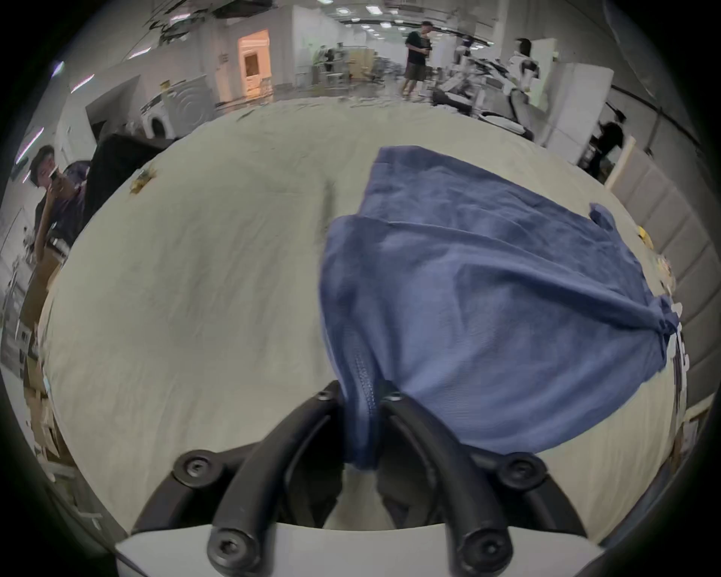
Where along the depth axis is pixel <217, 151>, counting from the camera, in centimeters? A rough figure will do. Approximately 30 centimeters.
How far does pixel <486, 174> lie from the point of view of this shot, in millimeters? Approximately 228 millimeters.
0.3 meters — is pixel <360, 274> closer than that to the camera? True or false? True.
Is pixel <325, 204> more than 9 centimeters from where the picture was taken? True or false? True.
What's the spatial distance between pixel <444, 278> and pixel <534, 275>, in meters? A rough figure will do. Approximately 0.08 meters.
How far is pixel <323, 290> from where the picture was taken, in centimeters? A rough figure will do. Approximately 14 centimeters.
